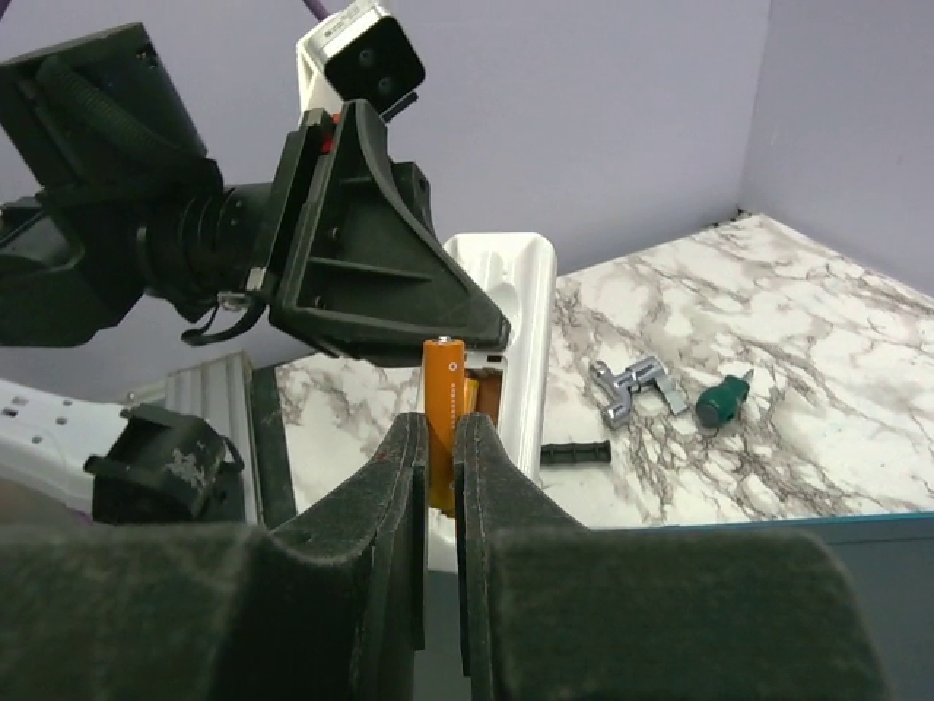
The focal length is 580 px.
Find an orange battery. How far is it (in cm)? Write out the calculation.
Location: (442, 364)
Opposite edges: (444, 338), (444, 511)
Size in pixels = 511 − 338 = 173 px
Physical size ≈ 4.2 cm
Depth = focal length × physical size ÷ size in pixels = 580 × 4.2 ÷ 173 = 14.1 cm
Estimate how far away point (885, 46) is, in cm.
59.9
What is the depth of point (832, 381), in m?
0.553
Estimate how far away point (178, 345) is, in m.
0.684
